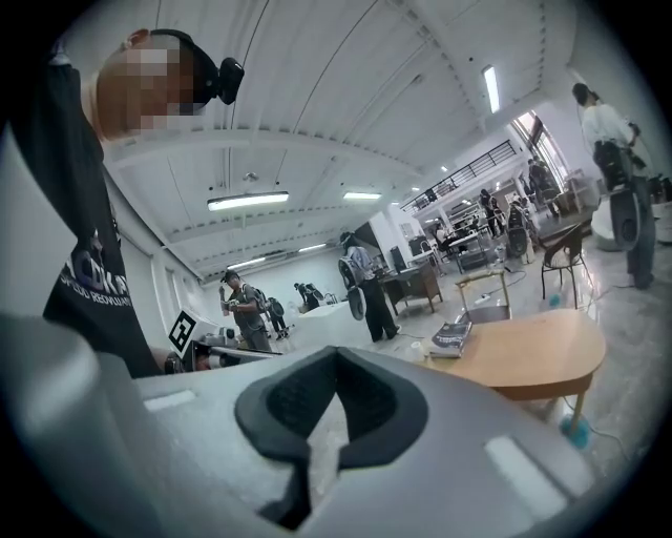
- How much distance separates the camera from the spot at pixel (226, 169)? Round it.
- About 1.6 meters.
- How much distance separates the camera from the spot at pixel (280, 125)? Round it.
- About 1.4 meters.
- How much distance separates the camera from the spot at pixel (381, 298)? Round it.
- About 2.2 meters.
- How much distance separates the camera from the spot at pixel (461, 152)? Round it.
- About 2.6 meters.
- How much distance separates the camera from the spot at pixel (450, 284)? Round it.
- About 3.0 meters.
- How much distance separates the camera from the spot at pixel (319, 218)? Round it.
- About 4.2 meters.
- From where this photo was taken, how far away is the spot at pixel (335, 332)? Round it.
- About 2.7 meters.
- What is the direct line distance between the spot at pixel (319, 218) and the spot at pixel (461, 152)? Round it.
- About 3.9 meters.
